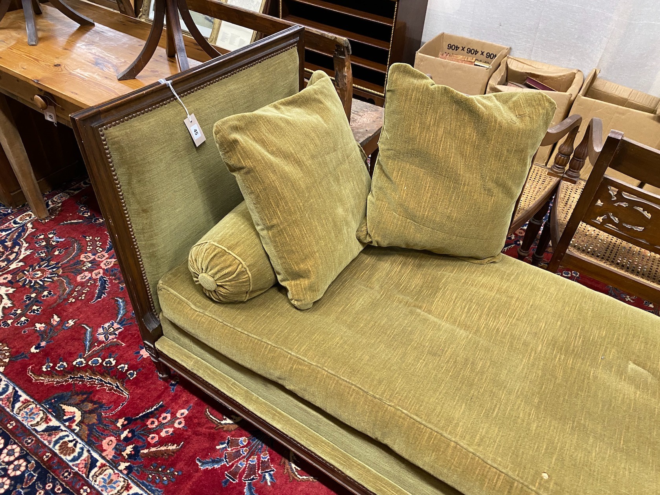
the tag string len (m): 0.11
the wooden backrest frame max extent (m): 0.79
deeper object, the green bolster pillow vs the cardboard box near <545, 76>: cardboard box
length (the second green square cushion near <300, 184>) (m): 0.47
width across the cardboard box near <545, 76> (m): 0.42
